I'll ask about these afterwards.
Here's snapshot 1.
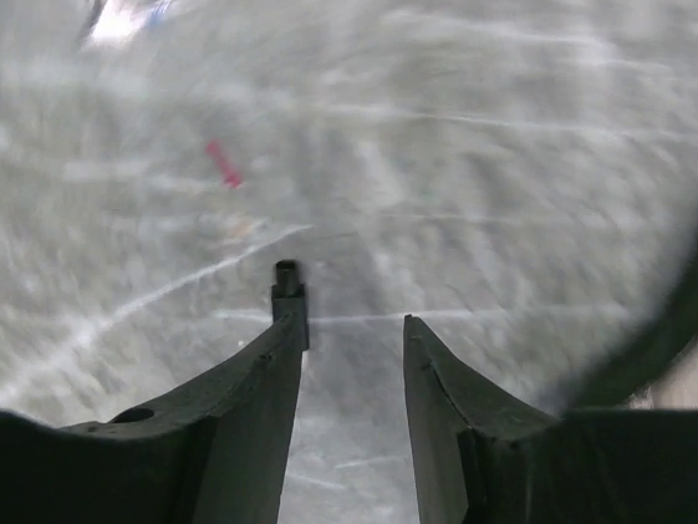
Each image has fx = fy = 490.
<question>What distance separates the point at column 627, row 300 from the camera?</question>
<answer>20.5 centimeters</answer>
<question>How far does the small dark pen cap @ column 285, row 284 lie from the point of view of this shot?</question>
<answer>18.1 centimeters</answer>
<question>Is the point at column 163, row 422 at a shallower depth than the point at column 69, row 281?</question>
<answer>Yes</answer>
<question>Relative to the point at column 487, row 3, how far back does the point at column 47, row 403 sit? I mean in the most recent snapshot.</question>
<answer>3.9 centimeters</answer>
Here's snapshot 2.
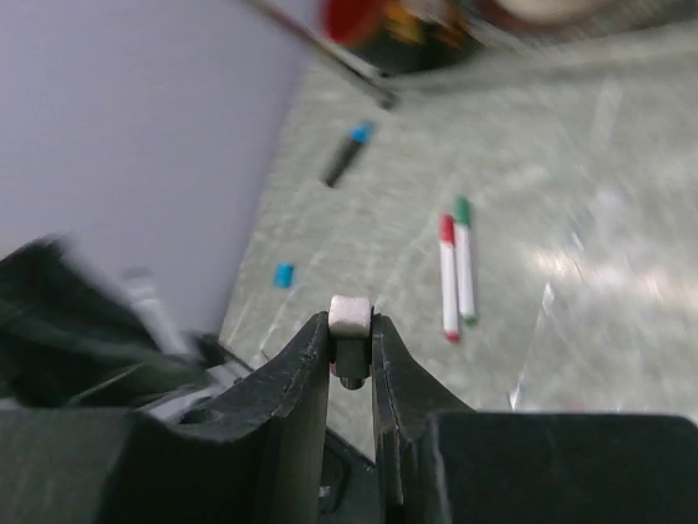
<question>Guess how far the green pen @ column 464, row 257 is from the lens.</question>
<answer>45.2 centimeters</answer>
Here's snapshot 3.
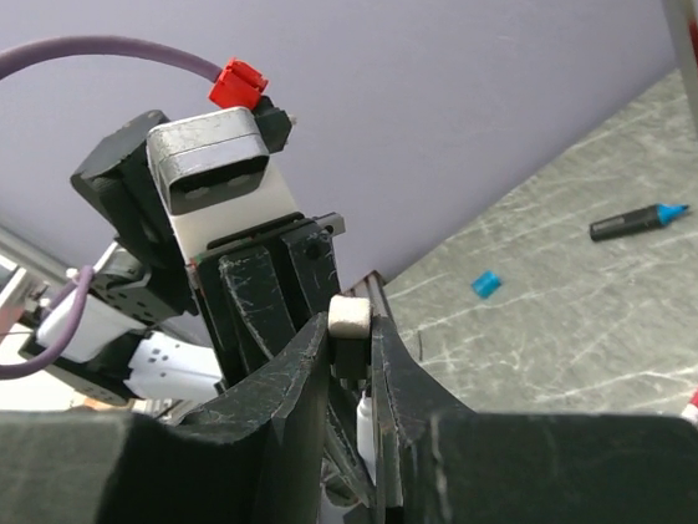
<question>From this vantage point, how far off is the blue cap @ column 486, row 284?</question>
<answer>60.7 centimeters</answer>
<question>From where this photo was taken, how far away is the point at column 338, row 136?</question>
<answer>65.6 centimeters</answer>
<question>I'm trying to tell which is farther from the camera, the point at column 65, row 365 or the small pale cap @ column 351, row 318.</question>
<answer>The point at column 65, row 365</answer>
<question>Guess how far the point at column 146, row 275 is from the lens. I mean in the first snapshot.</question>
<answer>17.5 centimeters</answer>
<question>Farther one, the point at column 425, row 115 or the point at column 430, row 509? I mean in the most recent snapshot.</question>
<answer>The point at column 425, row 115</answer>
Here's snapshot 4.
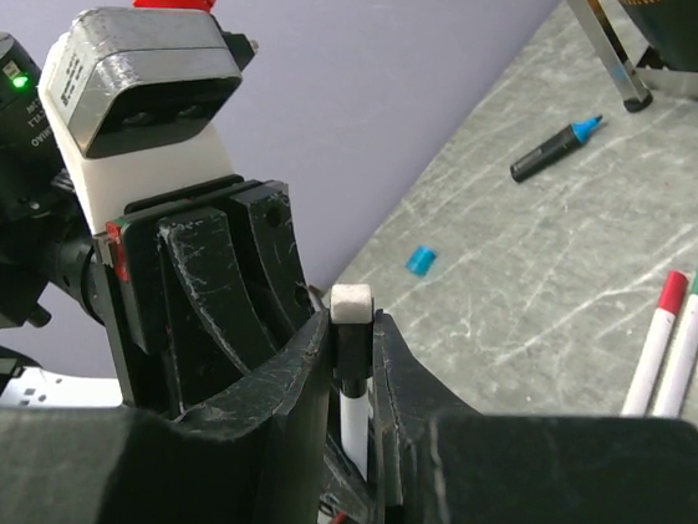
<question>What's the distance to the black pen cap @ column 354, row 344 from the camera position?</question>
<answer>13.9 centimeters</answer>
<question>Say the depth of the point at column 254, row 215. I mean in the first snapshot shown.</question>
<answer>17.1 centimeters</answer>
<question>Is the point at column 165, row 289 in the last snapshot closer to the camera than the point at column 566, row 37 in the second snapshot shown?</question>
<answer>Yes</answer>
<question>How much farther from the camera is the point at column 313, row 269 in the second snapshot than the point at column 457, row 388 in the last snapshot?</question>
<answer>19.9 centimeters</answer>
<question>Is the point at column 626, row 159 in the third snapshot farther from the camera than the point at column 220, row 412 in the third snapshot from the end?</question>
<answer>Yes</answer>
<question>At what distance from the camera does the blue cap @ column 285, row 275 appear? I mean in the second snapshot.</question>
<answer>66.4 centimeters</answer>
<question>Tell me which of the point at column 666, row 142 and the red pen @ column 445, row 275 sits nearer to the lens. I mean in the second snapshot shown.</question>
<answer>The point at column 666, row 142</answer>
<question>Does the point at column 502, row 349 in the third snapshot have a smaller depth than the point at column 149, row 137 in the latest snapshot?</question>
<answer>No</answer>
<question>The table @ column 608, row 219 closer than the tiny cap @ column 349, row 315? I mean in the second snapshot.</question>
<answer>No</answer>
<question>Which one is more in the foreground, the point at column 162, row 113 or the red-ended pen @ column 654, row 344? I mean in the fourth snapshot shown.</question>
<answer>The point at column 162, row 113</answer>
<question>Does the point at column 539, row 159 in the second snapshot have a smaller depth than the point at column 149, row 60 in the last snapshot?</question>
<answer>No</answer>
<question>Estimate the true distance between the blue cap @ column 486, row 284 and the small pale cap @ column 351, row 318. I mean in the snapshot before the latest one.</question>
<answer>50.5 centimeters</answer>
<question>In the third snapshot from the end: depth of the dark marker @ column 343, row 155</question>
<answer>61.7 centimeters</answer>
